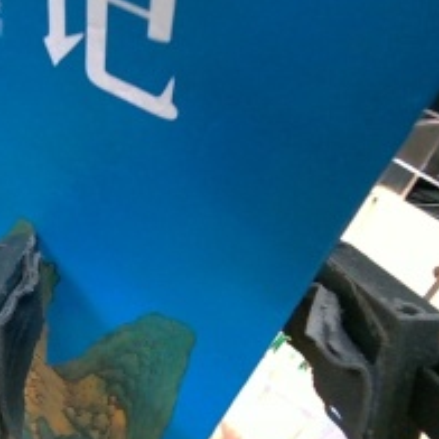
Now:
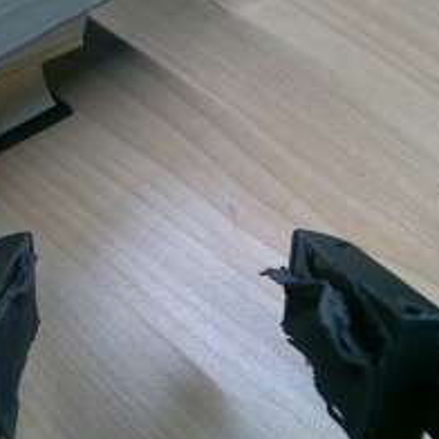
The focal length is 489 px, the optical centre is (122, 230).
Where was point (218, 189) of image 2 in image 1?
out of view
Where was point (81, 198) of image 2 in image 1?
out of view
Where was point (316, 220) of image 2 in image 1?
out of view
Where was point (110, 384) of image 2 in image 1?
out of view
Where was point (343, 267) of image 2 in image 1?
on the gripper
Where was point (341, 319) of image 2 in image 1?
on the gripper
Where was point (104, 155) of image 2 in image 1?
out of view
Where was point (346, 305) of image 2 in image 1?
on the gripper
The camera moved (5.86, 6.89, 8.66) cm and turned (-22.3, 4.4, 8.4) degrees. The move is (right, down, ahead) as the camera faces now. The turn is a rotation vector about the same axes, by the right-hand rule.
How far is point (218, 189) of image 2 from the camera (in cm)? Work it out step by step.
Same point in image 1: out of view, so can't triangulate
Depth by eye ≈ 15.7 cm
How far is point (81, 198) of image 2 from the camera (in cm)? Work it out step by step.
Same point in image 1: out of view, so can't triangulate
Depth by eye ≈ 14.8 cm
